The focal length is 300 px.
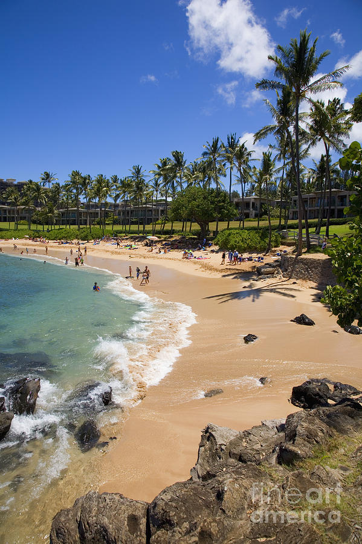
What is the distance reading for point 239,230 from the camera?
126ft

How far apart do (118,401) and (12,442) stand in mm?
2646

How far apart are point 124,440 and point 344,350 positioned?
8.21m

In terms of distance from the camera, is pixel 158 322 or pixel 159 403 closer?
pixel 159 403

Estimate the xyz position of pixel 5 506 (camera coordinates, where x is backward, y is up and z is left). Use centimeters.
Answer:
(-539, -416, 312)

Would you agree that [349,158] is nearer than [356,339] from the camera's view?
Yes

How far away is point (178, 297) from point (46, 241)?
54.3 m

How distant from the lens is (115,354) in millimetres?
11625

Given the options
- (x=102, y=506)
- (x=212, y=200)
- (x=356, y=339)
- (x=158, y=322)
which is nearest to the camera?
(x=102, y=506)

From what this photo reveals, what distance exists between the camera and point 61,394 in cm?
902

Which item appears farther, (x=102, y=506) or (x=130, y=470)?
(x=130, y=470)

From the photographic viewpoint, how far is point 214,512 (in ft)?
11.9

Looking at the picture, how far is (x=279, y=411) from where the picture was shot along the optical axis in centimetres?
741

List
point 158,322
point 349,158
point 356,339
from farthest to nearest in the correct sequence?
1. point 158,322
2. point 356,339
3. point 349,158

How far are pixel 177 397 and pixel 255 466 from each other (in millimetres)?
4461

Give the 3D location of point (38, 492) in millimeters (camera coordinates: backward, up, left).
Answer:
(-5617, -4084, 2637)

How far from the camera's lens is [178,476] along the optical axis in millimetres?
5738

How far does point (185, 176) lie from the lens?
55.6m

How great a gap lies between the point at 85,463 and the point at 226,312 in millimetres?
11118

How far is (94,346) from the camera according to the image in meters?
12.5

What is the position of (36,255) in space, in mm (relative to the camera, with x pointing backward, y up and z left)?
(-50938, 2685, 24219)

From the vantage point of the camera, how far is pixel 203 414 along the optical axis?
760cm

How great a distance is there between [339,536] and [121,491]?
12.3 ft
